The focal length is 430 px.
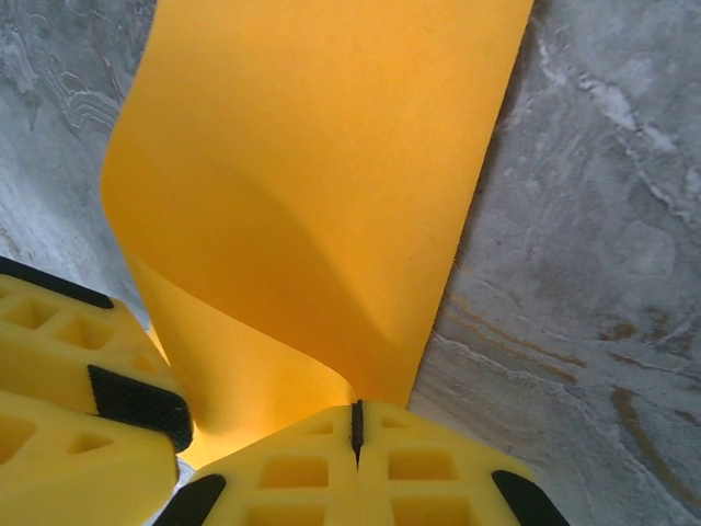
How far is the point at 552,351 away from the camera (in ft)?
0.26

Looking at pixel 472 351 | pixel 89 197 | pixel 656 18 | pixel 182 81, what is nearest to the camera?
pixel 656 18

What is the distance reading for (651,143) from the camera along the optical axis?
0.214 ft

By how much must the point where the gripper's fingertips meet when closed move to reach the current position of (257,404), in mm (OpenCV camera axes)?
(-26, 2, 20)

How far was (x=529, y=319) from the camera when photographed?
0.08 meters

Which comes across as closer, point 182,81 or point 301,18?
point 301,18

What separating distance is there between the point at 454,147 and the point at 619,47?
29 mm

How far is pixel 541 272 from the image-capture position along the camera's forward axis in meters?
0.08

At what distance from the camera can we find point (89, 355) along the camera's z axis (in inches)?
3.57

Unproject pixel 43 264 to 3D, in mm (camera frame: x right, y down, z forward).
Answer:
(-143, 1, 196)

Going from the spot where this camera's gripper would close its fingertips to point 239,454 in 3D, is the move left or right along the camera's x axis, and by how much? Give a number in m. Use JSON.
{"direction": "left", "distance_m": 0.020}

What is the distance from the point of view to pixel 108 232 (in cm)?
15.8

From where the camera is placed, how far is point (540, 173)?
75 millimetres

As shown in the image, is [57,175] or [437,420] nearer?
[437,420]

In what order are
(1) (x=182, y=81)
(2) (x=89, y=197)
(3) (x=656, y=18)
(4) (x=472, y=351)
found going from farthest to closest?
(2) (x=89, y=197)
(1) (x=182, y=81)
(4) (x=472, y=351)
(3) (x=656, y=18)

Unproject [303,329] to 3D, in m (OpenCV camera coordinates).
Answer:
(-0.012, 0.016, 0.107)

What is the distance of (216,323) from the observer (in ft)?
0.39

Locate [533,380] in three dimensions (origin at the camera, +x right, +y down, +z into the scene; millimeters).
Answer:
(35, 23, 82)

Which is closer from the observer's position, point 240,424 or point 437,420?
point 437,420

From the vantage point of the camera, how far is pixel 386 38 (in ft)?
0.27

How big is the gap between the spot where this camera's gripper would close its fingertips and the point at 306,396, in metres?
0.02

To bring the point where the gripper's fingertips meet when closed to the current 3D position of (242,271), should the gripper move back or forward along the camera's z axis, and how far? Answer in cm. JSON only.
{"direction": "forward", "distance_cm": 2.1}

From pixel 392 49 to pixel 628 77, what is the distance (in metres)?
0.04

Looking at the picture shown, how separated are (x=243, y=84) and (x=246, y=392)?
0.08 m

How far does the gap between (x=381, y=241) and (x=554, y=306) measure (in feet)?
0.12

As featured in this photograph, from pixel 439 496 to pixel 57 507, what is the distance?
0.06 m

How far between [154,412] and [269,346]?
2.9cm
